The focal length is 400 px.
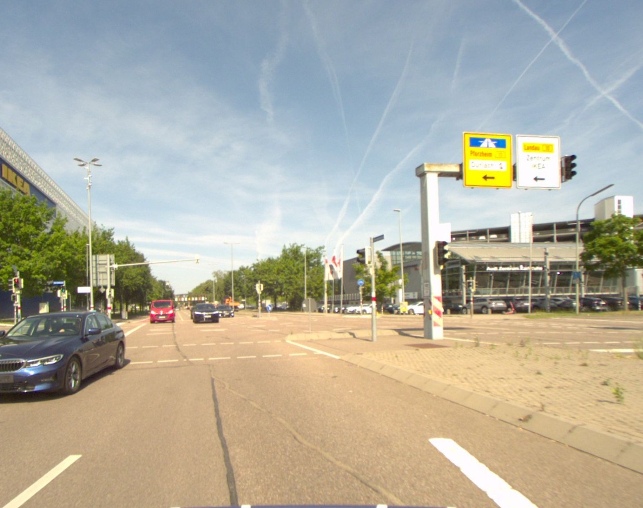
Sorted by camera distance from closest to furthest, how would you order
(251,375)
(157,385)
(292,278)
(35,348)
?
(35,348), (157,385), (251,375), (292,278)

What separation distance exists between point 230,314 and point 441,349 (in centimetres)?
3301

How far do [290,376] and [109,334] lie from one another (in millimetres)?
4304

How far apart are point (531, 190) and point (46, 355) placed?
1534 centimetres

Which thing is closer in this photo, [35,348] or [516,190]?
[35,348]

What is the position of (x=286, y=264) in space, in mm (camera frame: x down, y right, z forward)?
(1996, -6861, 73939)

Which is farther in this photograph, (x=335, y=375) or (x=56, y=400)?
(x=335, y=375)

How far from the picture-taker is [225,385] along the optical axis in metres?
7.48

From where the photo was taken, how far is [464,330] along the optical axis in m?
20.6

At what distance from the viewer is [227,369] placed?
9219mm

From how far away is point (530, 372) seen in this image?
7928 millimetres

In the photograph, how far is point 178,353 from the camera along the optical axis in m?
12.1

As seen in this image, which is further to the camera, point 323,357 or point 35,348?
point 323,357

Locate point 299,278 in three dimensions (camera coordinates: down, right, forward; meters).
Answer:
(4.34, -4.21, 69.62)

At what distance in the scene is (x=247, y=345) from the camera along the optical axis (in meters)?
14.6

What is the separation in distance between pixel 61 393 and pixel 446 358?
26.0 ft

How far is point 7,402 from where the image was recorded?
19.0ft

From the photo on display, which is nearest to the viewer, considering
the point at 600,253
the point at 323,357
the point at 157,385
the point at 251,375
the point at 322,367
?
the point at 157,385

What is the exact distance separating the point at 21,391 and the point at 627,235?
133 feet

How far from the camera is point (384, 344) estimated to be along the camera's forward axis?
1375 centimetres

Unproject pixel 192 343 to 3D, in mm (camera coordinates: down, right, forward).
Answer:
(3529, -5152, 14990)

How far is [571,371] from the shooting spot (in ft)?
26.1

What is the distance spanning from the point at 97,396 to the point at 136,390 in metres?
0.72
